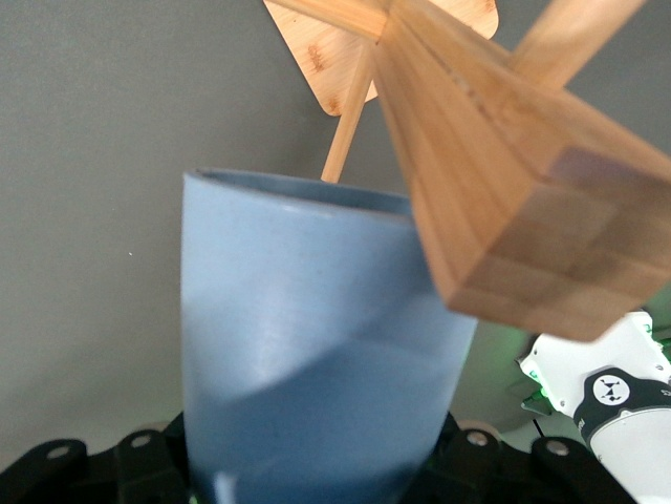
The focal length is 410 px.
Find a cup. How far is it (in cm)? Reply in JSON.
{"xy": [314, 345], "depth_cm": 8.2}
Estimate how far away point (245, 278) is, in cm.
8.0
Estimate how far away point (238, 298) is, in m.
0.082
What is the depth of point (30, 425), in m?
0.689
